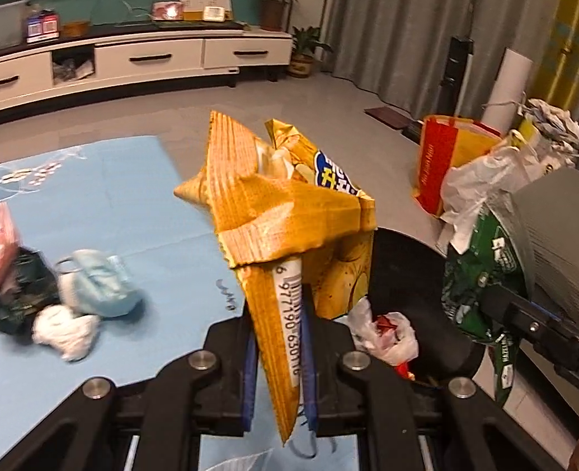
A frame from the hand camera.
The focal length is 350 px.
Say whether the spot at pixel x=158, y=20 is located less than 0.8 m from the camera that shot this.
no
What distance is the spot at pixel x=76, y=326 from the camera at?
0.22 m
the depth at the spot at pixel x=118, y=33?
1.36 m
